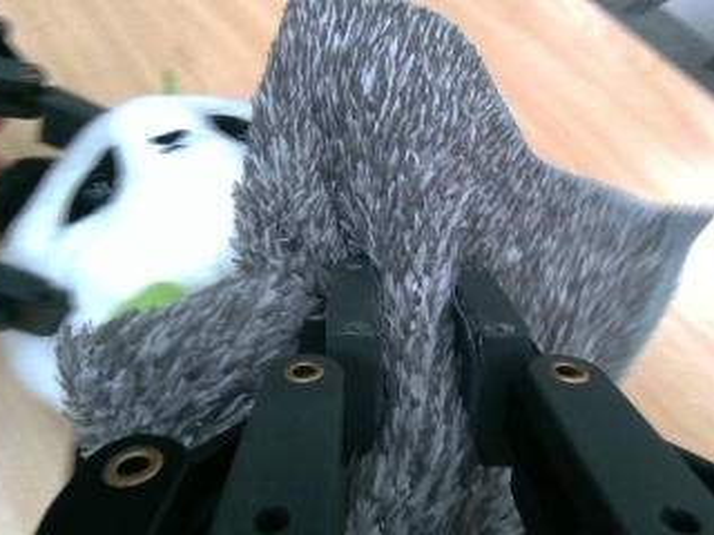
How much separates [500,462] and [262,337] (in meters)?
0.046

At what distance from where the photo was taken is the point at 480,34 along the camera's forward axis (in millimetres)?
304

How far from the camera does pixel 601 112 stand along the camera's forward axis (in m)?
0.284

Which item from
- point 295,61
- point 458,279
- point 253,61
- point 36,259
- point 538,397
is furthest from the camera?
point 253,61

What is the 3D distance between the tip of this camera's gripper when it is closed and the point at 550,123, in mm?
213

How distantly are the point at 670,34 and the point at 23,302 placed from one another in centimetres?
160.2

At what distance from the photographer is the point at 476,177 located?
0.107 m

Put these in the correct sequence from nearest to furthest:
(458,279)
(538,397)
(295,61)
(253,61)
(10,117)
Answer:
(538,397)
(458,279)
(295,61)
(10,117)
(253,61)

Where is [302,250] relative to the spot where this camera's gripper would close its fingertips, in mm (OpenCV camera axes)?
(-22, -10, -15)

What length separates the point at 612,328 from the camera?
11.0 cm

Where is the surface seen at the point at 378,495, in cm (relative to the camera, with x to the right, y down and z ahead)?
(0.3, 3.5, 7.4)

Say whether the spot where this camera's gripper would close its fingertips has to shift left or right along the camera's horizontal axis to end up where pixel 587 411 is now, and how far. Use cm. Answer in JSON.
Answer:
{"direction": "right", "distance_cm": 1.8}

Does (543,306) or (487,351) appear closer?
(487,351)

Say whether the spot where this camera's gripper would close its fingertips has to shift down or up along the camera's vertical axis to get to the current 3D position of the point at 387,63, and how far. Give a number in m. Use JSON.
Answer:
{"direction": "up", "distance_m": 0.053}

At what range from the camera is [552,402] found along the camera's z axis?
0.063 metres

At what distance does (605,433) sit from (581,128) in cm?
26.2

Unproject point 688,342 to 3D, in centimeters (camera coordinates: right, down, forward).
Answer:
(15.9, 3.6, 22.8)

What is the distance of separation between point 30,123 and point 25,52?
0.170 ft

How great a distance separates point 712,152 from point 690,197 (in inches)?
1.54

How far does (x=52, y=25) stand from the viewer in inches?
11.21

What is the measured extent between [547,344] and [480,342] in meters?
0.037

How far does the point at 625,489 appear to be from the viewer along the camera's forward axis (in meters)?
0.049

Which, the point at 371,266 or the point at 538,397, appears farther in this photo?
the point at 371,266

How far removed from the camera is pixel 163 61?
279mm

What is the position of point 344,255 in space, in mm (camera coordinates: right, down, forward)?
(-2, -2, 97)

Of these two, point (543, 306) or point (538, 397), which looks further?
point (543, 306)

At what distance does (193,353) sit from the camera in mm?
88
